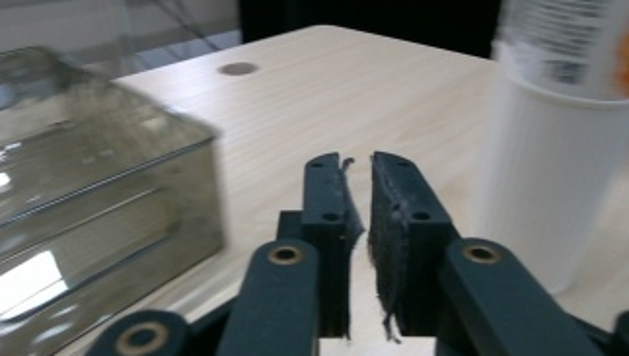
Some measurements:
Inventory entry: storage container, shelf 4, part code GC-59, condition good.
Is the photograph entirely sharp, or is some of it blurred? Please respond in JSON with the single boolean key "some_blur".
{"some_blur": true}

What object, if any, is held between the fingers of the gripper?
Nothing is being held.

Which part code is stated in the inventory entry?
The stated part code is GC-59.

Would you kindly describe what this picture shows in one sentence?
A dark two-fingered gripper with worn finger pads is positioned over a light wood-grain table, with a transparent, smoky-tinted container on the left and a white cylindrical container bearing a printed label on the right.

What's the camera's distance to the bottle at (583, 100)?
Around 16.4 centimetres.

